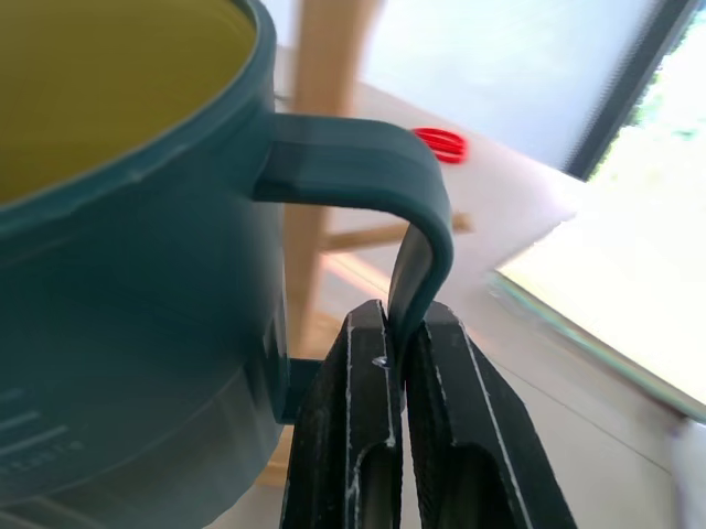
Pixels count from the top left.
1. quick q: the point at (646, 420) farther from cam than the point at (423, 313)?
yes
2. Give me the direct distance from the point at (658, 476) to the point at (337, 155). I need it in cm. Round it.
31 cm
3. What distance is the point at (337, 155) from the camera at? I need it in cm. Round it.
6 cm
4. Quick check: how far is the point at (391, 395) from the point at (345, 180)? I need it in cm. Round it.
3 cm
